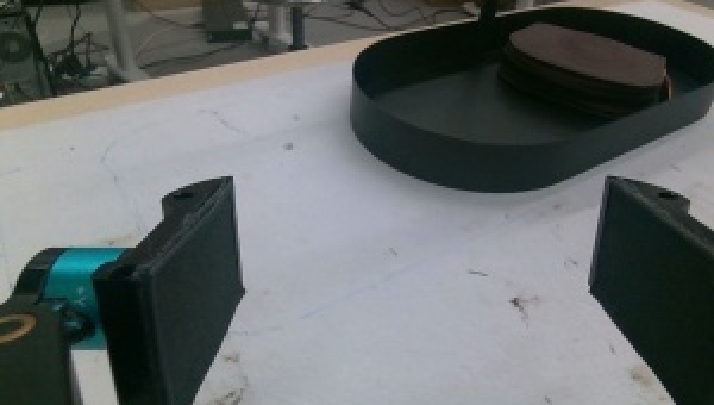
What depth would a depth sensor at the camera report for the tray at (462,144)? Use centimeters. No need to be exact. Return JSON.
=> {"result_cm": 25}
How far is point (377,253) from me, looking through this camera? Use centimeters. No need to be exact. Return JSON.
=> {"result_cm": 23}
How far away from the viewer does point (634,103) sit? Use centimeters. No need to be exact. Return JSON.
=> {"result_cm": 34}
